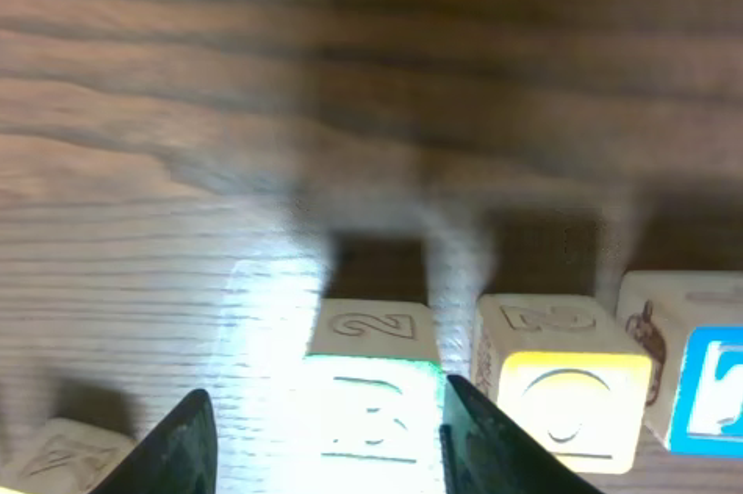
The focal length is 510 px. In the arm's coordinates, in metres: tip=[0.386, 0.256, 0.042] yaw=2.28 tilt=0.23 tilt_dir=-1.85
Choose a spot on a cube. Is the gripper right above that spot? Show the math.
Cube: pixel (729, 332)
Spot straight below the gripper: (321, 399)
Error right in the image ~ 0.079 m
Error up in the image ~ 0.017 m
Image right, in the arm's axes = (cos(yaw), sin(yaw)) = (cos(2.28), sin(2.28)) = (-0.651, 0.759)
Image up, in the arm's axes = (-sin(yaw), cos(yaw)) = (-0.759, -0.651)
Move = error right * image right + error up * image up = 0.079 * (-0.651, 0.759) + 0.017 * (-0.759, -0.651) = (-0.064, 0.049) m
Goal = tip + move = (0.386, 0.256) + (-0.064, 0.049) = (0.322, 0.305) m
Length of the move = sqrt((-0.064)**2 + 0.049**2) = 0.081 m
Lined up (within 0.02 m)? 0.081 >= 0.02, so no
